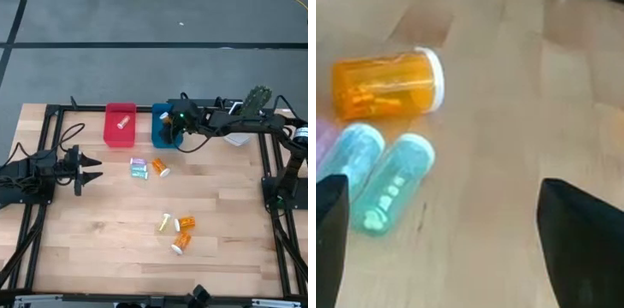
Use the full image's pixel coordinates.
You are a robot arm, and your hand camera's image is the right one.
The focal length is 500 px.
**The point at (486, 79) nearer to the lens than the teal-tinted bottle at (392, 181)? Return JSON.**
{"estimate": false}

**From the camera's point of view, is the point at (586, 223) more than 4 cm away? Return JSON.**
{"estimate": true}

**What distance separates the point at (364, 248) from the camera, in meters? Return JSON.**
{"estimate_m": 0.260}

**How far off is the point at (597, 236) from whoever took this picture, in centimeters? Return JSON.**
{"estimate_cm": 8.3}

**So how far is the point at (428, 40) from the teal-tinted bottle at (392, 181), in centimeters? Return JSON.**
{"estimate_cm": 22.3}

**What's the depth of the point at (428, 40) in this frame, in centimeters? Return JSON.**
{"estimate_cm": 46.5}

